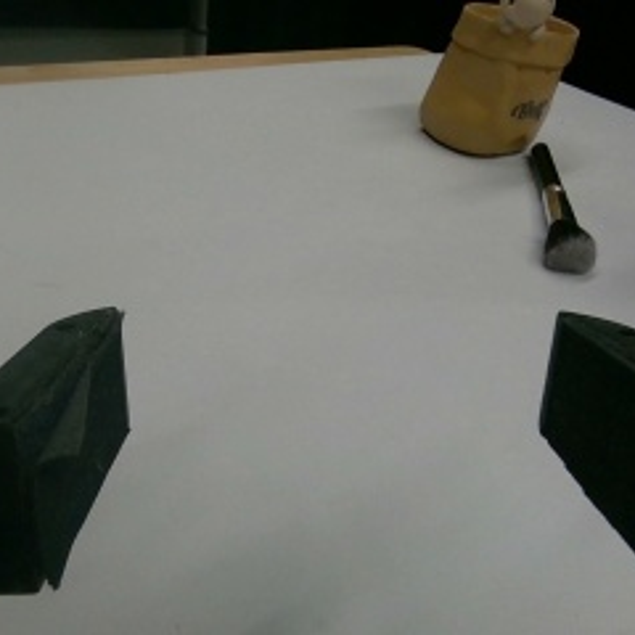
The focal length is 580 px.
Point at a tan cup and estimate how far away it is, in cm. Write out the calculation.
Location: (485, 104)
Endpoints: (445, 56), (549, 102)
Size in the image = √((549 − 445)² + (102 − 56)²) = 114 px
Actual size ≈ 7.2 cm
Distance from the camera = focal length × actual size ÷ size in the image = 580 × 7.2 ÷ 114 = 36.6 cm
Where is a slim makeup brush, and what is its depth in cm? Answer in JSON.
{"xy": [572, 247], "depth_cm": 27.2}
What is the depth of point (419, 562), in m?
0.149
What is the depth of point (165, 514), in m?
0.149
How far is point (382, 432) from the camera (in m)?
0.183
